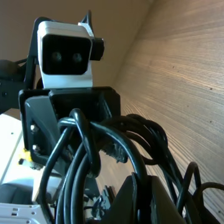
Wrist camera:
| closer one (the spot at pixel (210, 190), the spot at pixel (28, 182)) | The spot at pixel (210, 190) |
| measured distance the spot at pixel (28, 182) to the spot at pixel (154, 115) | 2377 millimeters |
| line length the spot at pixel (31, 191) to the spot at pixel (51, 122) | 2556 millimeters |
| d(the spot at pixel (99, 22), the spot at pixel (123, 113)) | 394 millimeters |
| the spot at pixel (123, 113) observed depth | 691 millimeters |
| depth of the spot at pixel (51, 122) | 172 millimeters |
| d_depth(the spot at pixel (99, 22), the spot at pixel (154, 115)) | 301 millimeters |
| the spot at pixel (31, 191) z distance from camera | 2417 millimeters |
